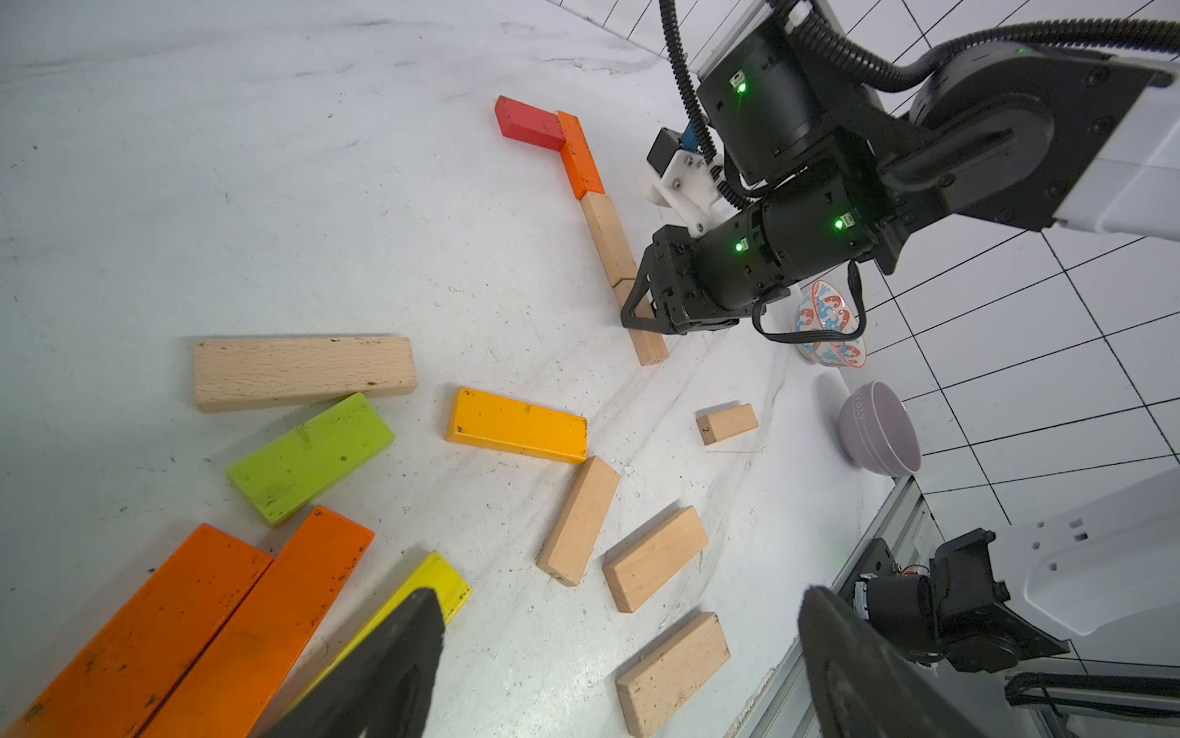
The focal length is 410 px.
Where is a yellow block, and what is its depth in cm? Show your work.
Pixel: (498, 424)
Edges: (451, 413), (586, 439)
Apparent size = √((586 - 451)² + (439 - 413)²) = 137 px
Physical size ≈ 9.1 cm
Distance = focal length × physical size / apparent size = 410 × 9.1 / 137 = 27.2 cm
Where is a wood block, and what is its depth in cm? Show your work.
Pixel: (252, 372)
Edges: (304, 338), (306, 403)
Apparent size = √((306 - 304)² + (403 - 338)²) = 65 px
Physical size ≈ 3.1 cm
Distance = focal length × physical size / apparent size = 410 × 3.1 / 65 = 19.6 cm
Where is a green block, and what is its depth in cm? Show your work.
Pixel: (305, 459)
Edges: (292, 430), (331, 484)
Apparent size = √((331 - 292)² + (484 - 430)²) = 67 px
Physical size ≈ 2.9 cm
Distance = focal length × physical size / apparent size = 410 × 2.9 / 67 = 17.7 cm
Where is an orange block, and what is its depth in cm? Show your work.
Pixel: (219, 700)
Edges: (232, 616), (294, 663)
Apparent size = √((294 - 232)² + (663 - 616)²) = 78 px
Physical size ≈ 2.9 cm
Distance = focal length × physical size / apparent size = 410 × 2.9 / 78 = 15.2 cm
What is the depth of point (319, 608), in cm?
17.5
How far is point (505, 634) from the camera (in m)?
0.227
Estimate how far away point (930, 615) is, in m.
0.373
